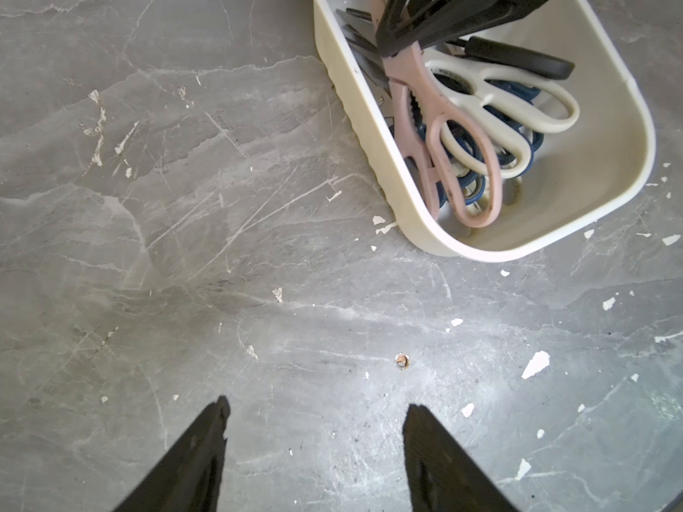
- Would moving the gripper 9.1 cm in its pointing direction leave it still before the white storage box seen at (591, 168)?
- Yes
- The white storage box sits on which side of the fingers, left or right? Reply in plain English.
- Going by the photo, right.
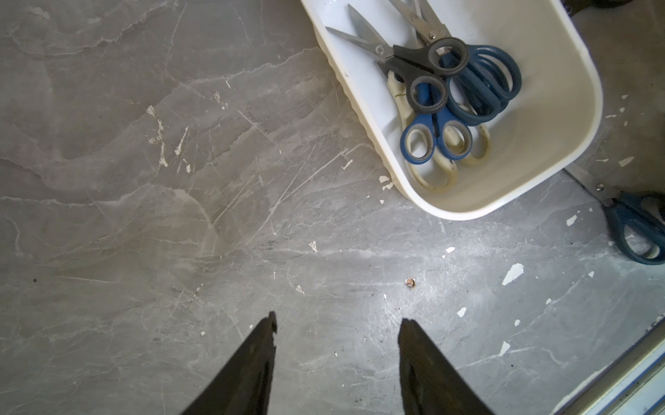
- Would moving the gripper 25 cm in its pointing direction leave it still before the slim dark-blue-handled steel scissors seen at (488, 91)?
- No
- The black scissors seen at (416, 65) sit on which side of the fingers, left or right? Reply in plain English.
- Going by the photo, right.
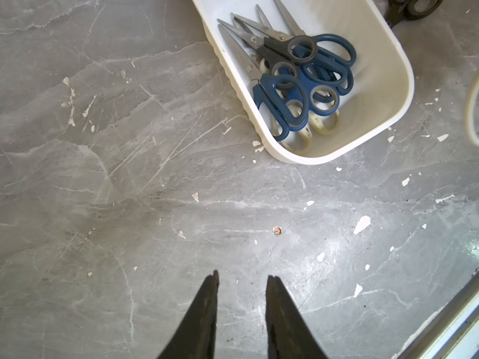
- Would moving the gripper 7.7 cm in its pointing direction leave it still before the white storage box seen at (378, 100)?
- Yes
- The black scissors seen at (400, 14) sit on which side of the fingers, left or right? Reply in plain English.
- Going by the photo, right.
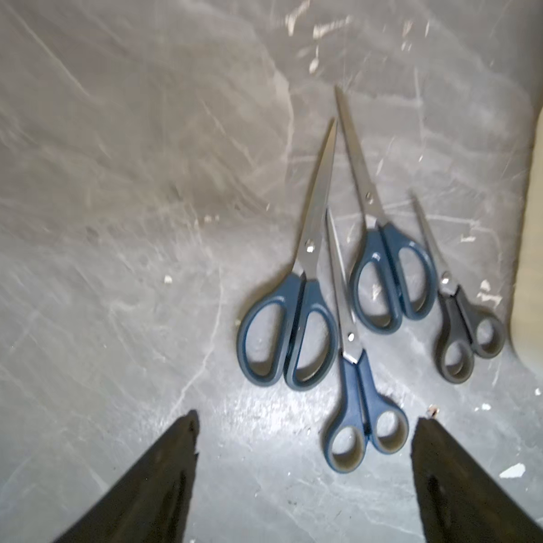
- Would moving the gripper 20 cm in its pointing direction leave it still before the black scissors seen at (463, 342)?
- No
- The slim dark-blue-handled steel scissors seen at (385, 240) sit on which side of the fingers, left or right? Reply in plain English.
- Going by the photo, right.
